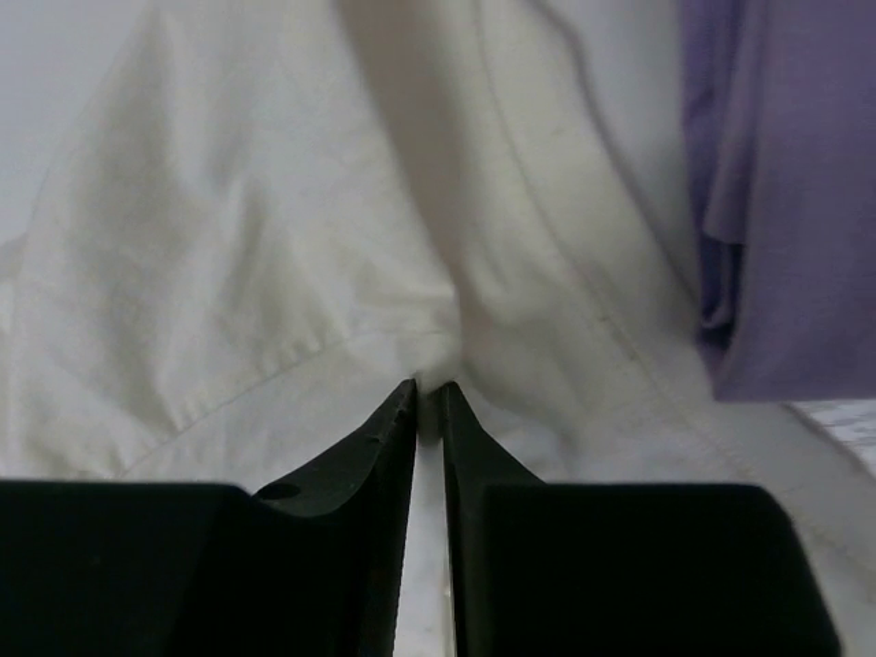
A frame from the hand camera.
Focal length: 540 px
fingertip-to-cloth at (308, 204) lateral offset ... left: 3.3 cm
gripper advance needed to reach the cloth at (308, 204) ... 3.8 cm
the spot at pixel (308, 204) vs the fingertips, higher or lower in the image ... higher
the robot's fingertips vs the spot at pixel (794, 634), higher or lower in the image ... higher
